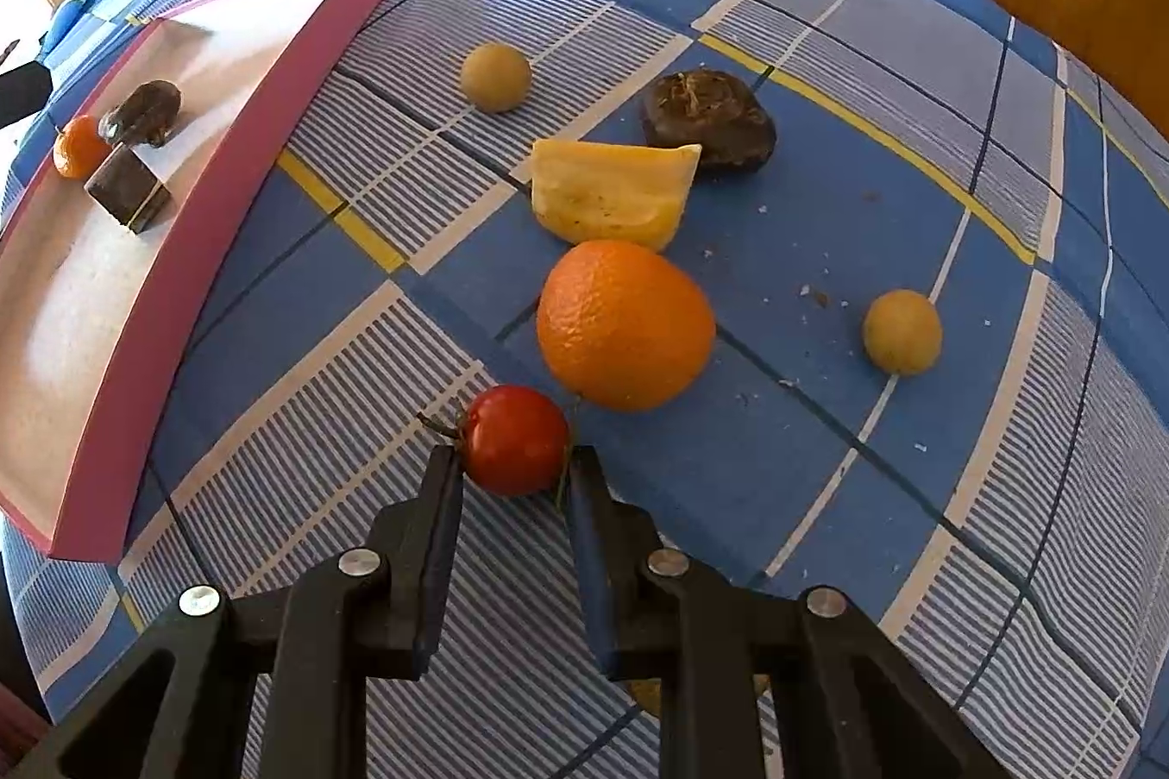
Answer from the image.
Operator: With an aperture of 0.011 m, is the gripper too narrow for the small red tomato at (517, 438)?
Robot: yes
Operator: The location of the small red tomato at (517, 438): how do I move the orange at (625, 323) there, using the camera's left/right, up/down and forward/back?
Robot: left: 0.022 m / down: 0.025 m / forward: 0.006 m
